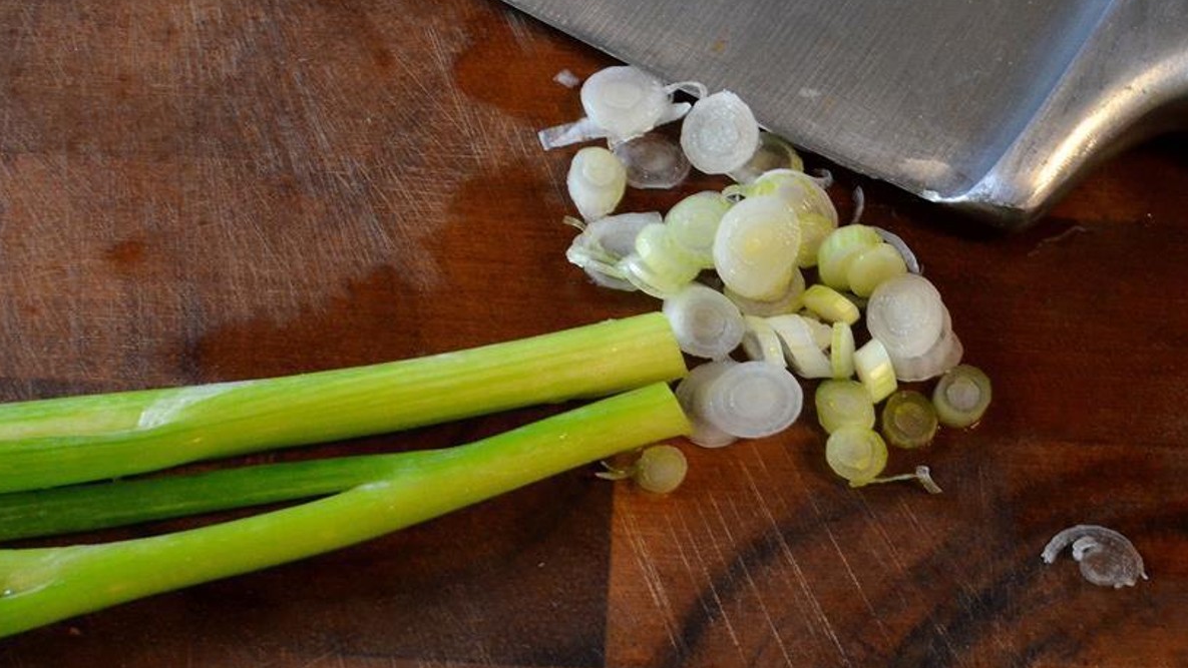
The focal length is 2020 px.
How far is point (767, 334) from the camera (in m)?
0.254
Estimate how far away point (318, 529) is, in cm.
23.9
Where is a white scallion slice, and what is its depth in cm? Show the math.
Pixel: (754, 401)
Edge pixels: (701, 405), (801, 395)
Size in pixels = √((801 - 701)² + (405 - 395)²) = 100 px
Real size ≈ 1.2 cm
Distance = focal length · real size / size in pixels = 2020 · 1.2 / 100 = 24.2 cm
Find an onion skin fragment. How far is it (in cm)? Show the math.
Pixel: (1099, 554)
Edge pixels: (1054, 538), (1149, 577)
Size in pixels = √((1149 - 1054)² + (577 - 538)²) = 103 px
Real size ≈ 1.2 cm
Distance = focal length · real size / size in pixels = 2020 · 1.2 / 103 = 23.5 cm
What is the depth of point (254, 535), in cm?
23.8
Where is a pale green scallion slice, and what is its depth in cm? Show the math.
Pixel: (758, 246)
Edge pixels: (749, 297), (768, 194)
Size in pixels = √((768 - 749)² + (297 - 194)²) = 105 px
Real size ≈ 1.3 cm
Distance = focal length · real size / size in pixels = 2020 · 1.3 / 105 = 25.0 cm
